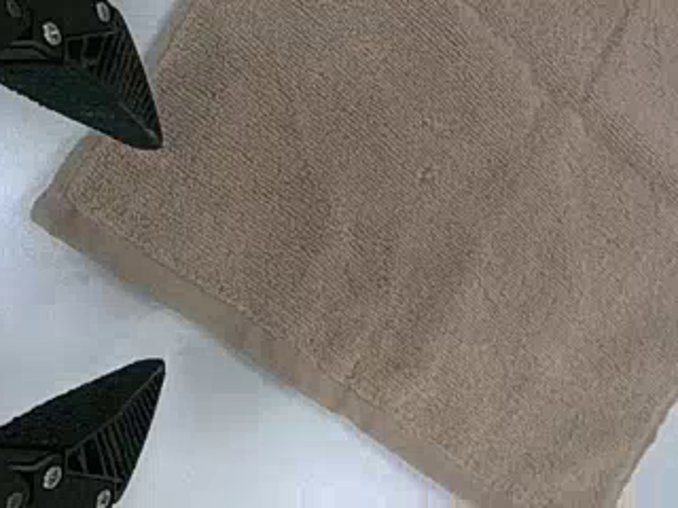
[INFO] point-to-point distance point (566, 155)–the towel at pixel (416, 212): 4 in
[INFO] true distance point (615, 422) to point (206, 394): 9 in
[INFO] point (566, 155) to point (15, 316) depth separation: 2 in
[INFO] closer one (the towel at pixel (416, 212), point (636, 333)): The towel at pixel (416, 212)
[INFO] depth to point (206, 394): 8 in
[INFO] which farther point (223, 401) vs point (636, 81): Point (636, 81)
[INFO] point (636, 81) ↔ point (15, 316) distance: 13 in
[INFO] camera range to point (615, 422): 10 in
